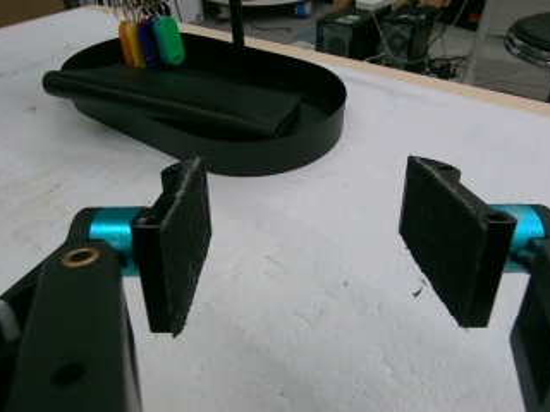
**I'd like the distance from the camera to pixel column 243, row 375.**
It's 164 mm away.

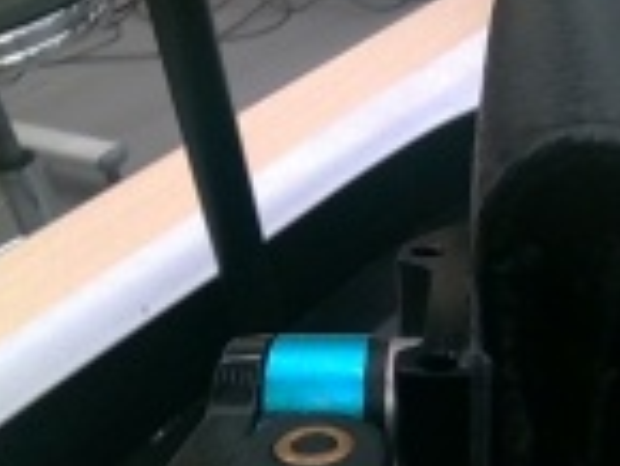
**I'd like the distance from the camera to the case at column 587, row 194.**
It's 79 mm away.

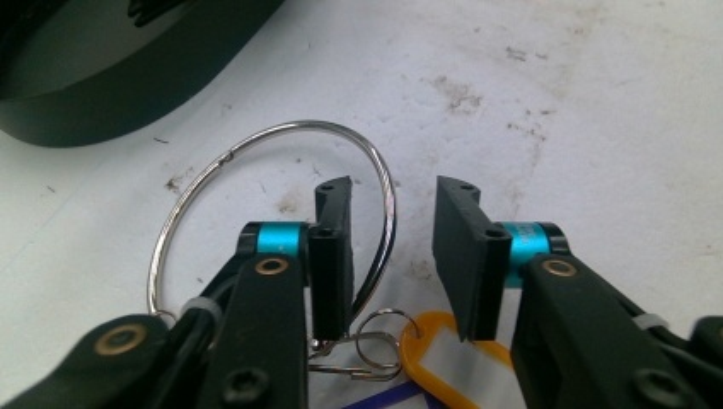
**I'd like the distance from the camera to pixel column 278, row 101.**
It's 156 mm away.

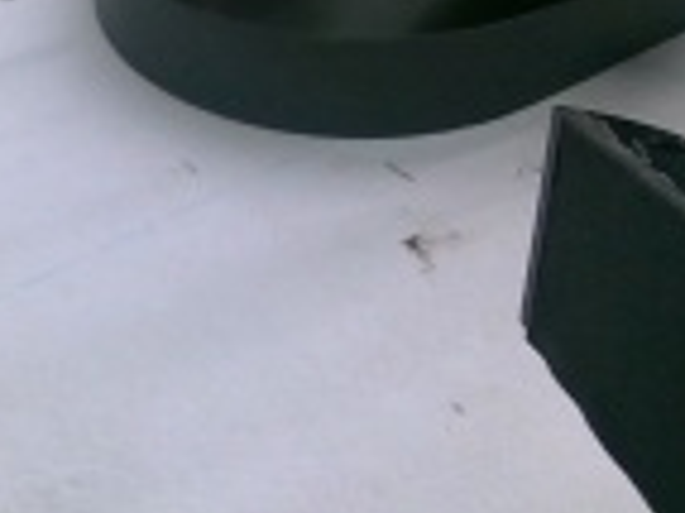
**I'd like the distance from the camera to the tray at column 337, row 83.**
It's 254 mm away.

